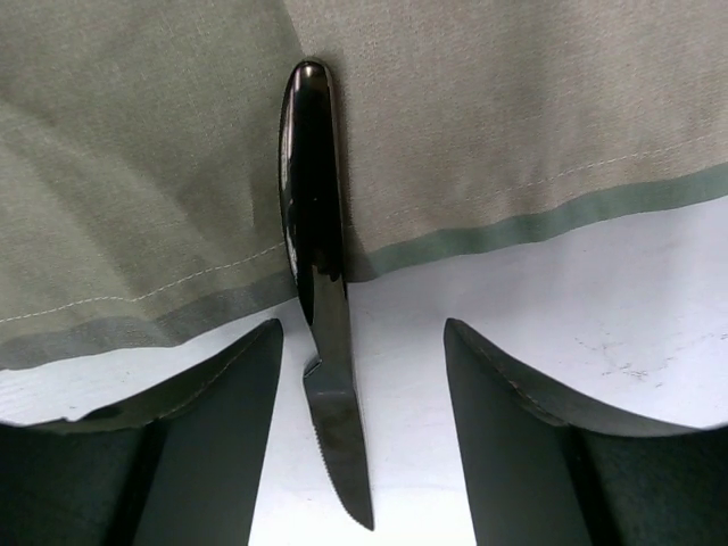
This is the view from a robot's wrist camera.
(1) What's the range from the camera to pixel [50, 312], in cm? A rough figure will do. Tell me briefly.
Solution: From where the picture was taken, pixel [50, 312] is about 14 cm away.
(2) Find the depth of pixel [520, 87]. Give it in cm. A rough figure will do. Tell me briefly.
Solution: In camera coordinates, pixel [520, 87] has a depth of 11 cm.
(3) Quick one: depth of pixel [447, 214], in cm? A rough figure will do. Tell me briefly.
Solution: In camera coordinates, pixel [447, 214] has a depth of 13 cm.
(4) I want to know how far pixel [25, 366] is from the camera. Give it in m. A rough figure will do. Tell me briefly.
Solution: Seen from the camera, pixel [25, 366] lies at a depth of 0.15 m.
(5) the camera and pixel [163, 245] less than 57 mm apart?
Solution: nope
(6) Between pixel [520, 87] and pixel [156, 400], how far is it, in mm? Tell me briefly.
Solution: Pixel [156, 400] and pixel [520, 87] are 109 mm apart.
